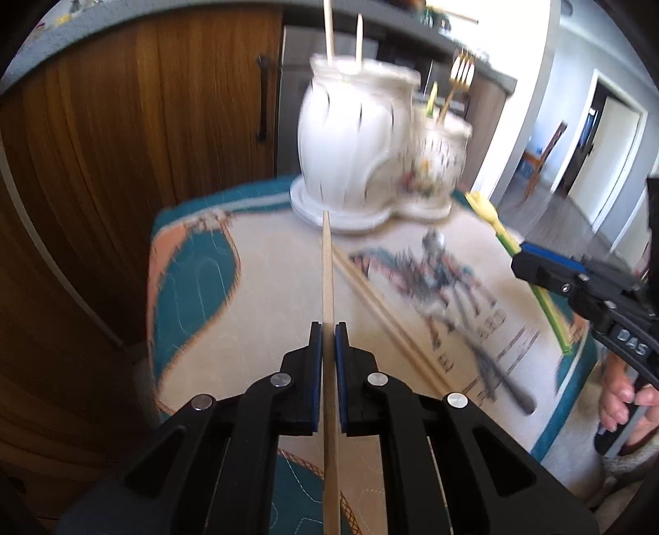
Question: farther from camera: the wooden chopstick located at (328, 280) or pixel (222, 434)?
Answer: The wooden chopstick located at (328, 280)

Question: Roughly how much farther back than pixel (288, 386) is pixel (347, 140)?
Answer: 84 mm

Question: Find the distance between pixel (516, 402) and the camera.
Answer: 140 mm

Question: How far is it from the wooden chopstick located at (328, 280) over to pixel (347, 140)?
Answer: 97 mm

